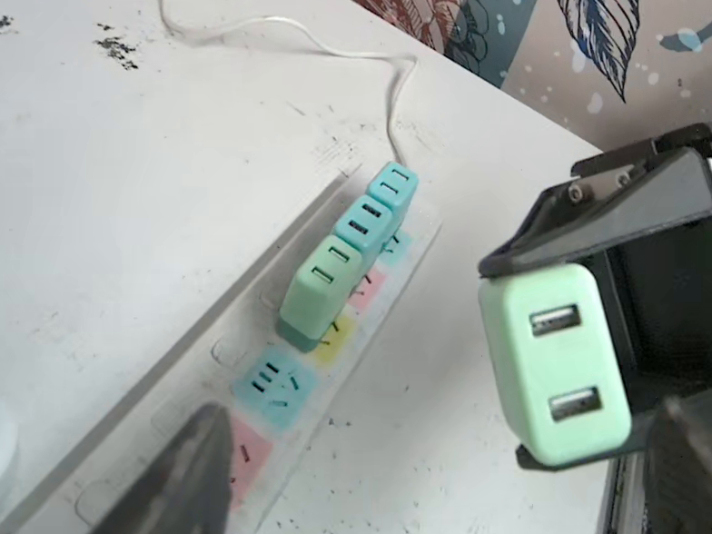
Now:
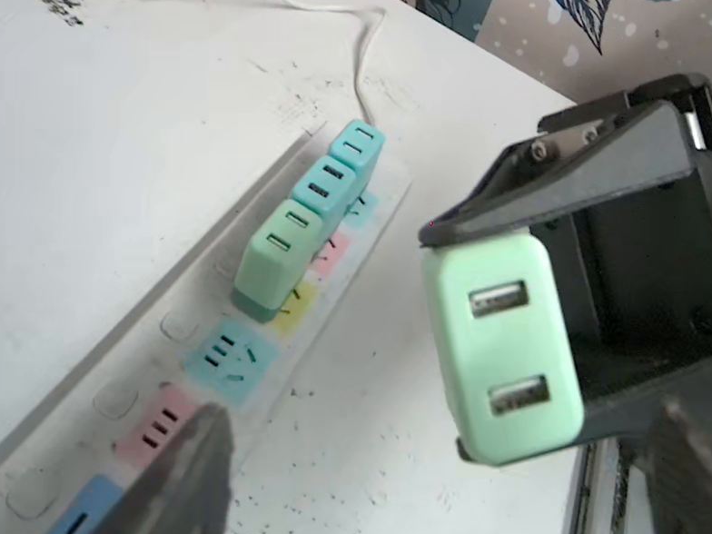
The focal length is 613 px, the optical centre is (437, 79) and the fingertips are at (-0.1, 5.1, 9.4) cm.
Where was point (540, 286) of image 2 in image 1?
[591, 310]
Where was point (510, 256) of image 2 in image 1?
[563, 284]
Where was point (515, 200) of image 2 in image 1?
[561, 236]
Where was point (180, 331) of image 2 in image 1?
[229, 358]
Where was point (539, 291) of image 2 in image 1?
[590, 314]
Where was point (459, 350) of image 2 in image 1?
[522, 364]
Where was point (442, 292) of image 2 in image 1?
[506, 314]
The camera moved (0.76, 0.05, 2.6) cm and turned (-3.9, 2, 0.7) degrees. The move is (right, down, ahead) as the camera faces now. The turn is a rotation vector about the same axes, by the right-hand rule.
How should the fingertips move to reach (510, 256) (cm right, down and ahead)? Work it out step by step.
Match in image 1: (563, 284)
Lens distortion: small, but non-square pixels can throw off triangulation
Depth by eye ≈ 13.0 cm
Right of the camera ≈ 1.6 cm
Down from the camera ≈ 3.5 cm
From the fingertips = (right, down, depth) - fingertips = (1.6, 3.5, 13.0) - (-0.1, 5.1, 9.4) = (1.7, -1.6, 3.6) cm
Would closing now pinch that exact spot? no
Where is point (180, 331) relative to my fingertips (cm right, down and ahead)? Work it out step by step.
Match in image 1: (229, 358)
Lens distortion: small
Corrected for the turn = (229, 358) rotated by (3.9, -2, -0.7) degrees = (214, 315)
Shift in x = 214 - 180 = 34 px
Pixels from centre = 214 - 437 = -223 px
Depth = (focal length · move right - pixels from centre · move ahead) / shift = (613 · 0.76 - (-223) · 2.6) / 34 = (465.88 - (-579.8)) / 34 = 1045.68 / 34 = 30.8 cm
Right of the camera ≈ -13.0 cm
Down from the camera ≈ 11.9 cm
From the fingertips = (right, down, depth) - fingertips = (-13.0, 11.9, 30.8) - (-0.1, 5.1, 9.4) = (-12.9, 6.8, 21.4) cm
Would closing now pinch that exact spot? no
